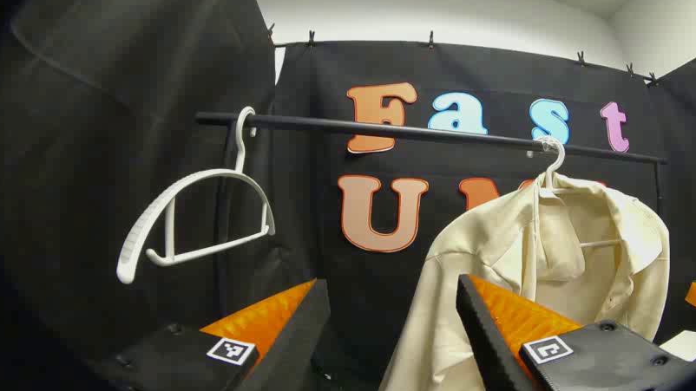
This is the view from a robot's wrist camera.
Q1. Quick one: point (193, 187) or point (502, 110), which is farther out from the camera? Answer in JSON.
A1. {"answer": "point (502, 110)"}

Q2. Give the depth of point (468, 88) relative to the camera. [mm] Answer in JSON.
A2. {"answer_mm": 991}

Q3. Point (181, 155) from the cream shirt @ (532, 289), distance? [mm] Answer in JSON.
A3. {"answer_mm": 728}

